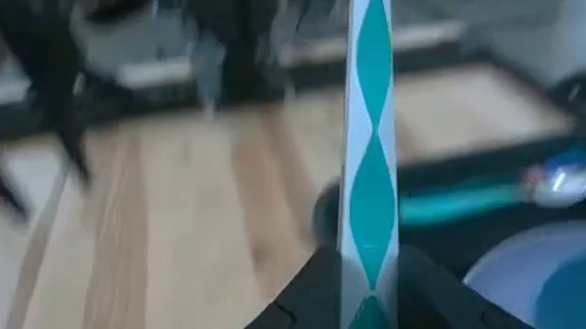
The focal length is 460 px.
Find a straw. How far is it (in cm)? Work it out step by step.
Position in the image: (366, 98)
Edge pixels: (345, 145), (394, 145)
Span in pixels = 394 - 345 = 49 px
Physical span ≈ 1.1 cm
Distance = focal length · physical span / span in pixels = 460 · 1.1 / 49 = 10.3 cm
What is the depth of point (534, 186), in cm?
43.1
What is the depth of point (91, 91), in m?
0.590
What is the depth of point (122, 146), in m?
0.541
